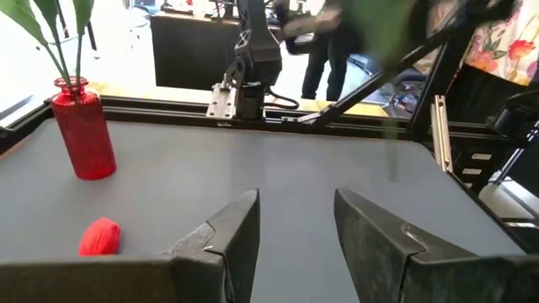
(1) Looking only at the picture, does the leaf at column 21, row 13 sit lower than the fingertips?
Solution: no
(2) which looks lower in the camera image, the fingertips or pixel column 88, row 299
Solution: pixel column 88, row 299
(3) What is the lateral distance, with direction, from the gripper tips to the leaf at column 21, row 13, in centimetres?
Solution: left 26.8 cm
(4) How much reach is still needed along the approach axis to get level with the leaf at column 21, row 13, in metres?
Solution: 0.212 m
